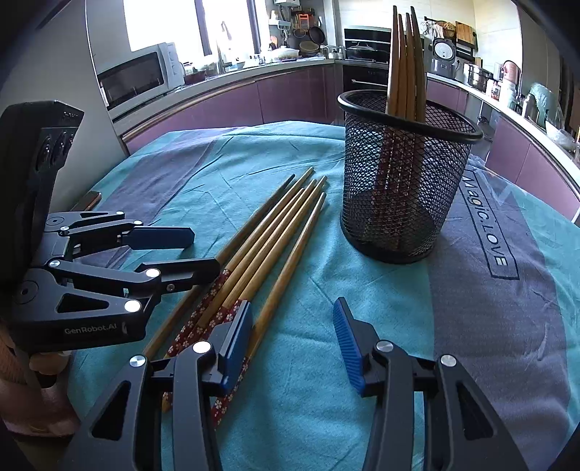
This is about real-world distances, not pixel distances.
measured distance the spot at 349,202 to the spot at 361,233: 2.3 cm
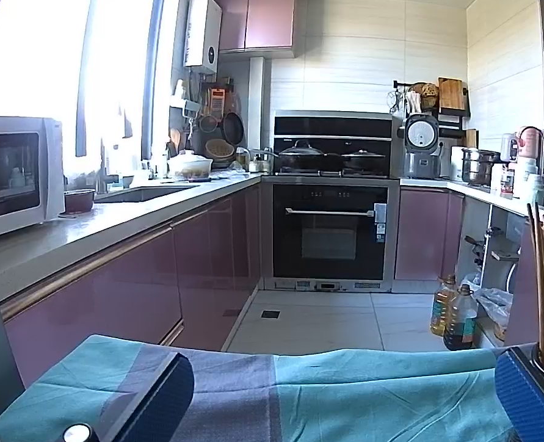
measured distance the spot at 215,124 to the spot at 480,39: 213.8 cm
